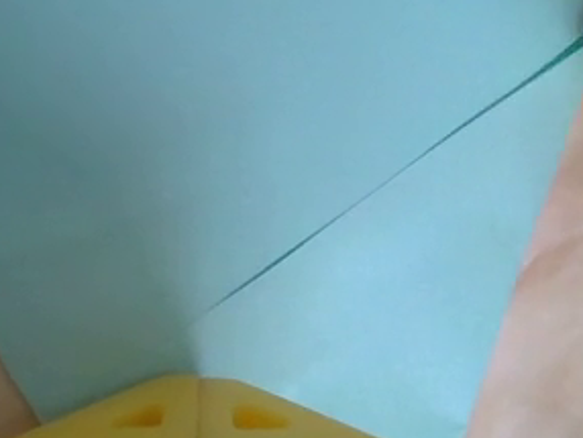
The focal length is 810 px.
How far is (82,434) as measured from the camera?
7.7 cm

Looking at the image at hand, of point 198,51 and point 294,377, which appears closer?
point 198,51

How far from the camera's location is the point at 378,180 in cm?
10.2

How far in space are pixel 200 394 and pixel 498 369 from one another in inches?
2.65

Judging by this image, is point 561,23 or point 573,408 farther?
point 573,408

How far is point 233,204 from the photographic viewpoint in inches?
3.47

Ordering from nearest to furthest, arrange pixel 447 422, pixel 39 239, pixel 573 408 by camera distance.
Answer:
pixel 39 239 < pixel 447 422 < pixel 573 408

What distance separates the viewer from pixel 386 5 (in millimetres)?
92

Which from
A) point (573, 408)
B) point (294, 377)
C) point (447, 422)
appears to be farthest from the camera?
point (573, 408)

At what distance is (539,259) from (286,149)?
6.1 cm

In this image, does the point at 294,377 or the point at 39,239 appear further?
the point at 294,377

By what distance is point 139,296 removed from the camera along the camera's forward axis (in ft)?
0.28

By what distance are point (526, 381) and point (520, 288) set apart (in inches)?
0.82

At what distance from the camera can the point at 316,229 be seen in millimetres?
98

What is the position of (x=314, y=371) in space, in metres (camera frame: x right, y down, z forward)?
(0.003, 0.019, 0.108)

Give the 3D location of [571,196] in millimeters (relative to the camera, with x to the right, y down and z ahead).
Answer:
(44, -4, 134)

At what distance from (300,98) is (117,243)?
0.084ft

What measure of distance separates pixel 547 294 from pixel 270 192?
0.07 meters

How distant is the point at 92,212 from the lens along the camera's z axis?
7.7 centimetres

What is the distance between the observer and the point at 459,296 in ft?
0.40

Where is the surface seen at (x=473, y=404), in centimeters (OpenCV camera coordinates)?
(2.9, 2.9, 13.8)

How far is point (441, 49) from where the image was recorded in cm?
10.0

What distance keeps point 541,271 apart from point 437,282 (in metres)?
0.03
